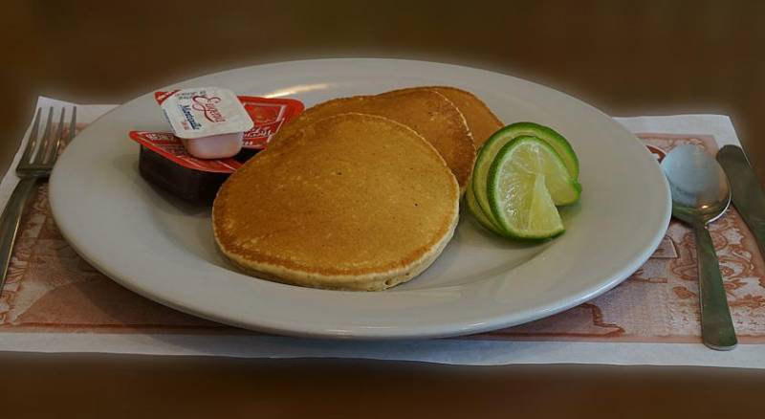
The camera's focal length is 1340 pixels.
Looking through the camera, the lime slice seen at (506, 139) is about 64.1 cm away.
The lime slice seen at (506, 139) measures 4.7 cm across.
The maximum extent of the golden brown pancake seen at (338, 207) is roughly 11.0 cm.
